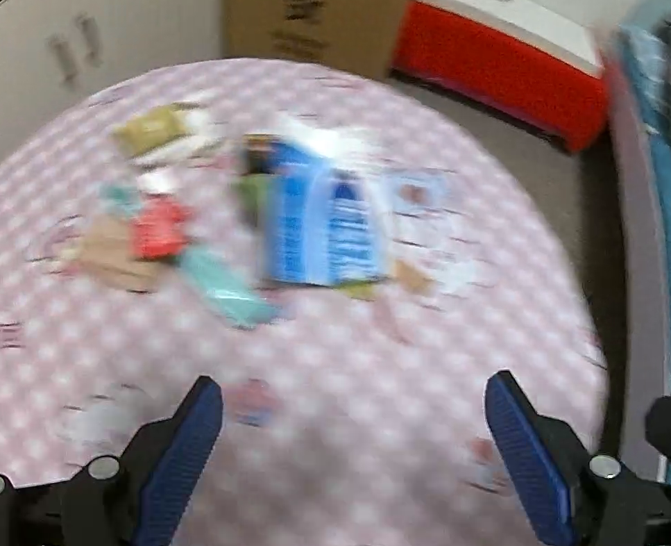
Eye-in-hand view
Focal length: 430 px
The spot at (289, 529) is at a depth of 9 in.
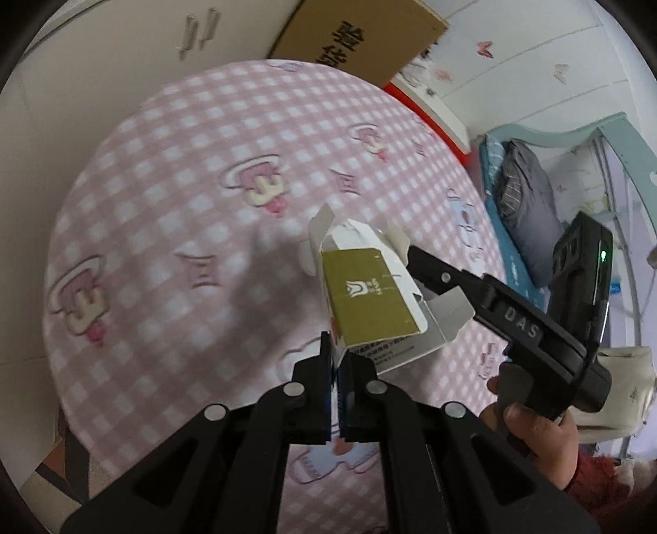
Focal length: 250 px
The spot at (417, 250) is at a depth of 6 in.
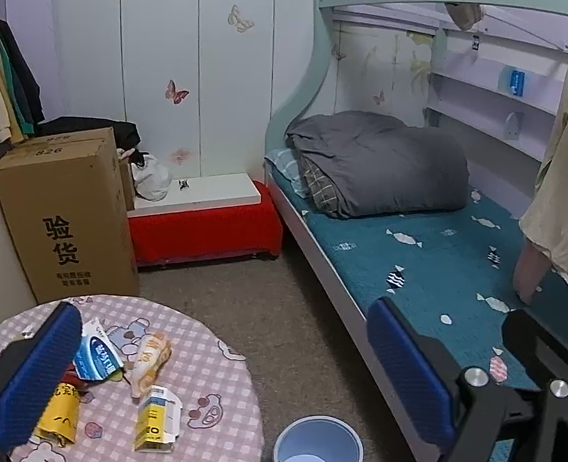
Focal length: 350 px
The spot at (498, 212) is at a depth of 66 in.
